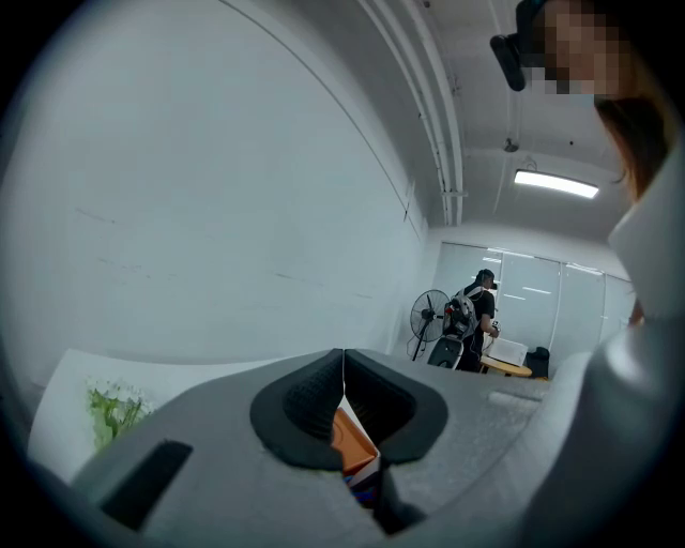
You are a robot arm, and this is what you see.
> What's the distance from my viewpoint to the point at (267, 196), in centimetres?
Estimated at 58.4 centimetres.
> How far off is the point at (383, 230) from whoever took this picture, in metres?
I'd estimate 1.407 metres.
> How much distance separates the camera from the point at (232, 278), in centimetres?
About 54.0 centimetres from the camera.
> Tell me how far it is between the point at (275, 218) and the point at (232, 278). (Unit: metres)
About 0.299 metres.
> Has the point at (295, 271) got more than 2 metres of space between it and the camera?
No.
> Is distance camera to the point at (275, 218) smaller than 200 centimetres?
Yes.
